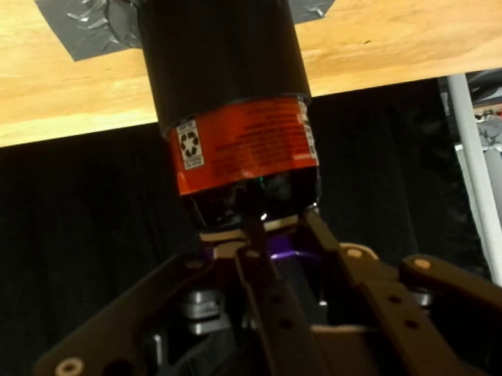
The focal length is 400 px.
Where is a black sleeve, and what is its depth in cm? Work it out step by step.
Position in the image: (223, 46)
Edges: (144, 58), (293, 24)
Span in pixels = √((293 − 144)² + (58 − 24)²) = 153 px
Real span ≈ 6.9 cm
Depth = focal length × real span / span in pixels = 400 × 6.9 / 153 = 18.0 cm
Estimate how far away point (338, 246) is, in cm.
13.5
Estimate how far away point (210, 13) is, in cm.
16.7
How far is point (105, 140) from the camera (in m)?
0.639
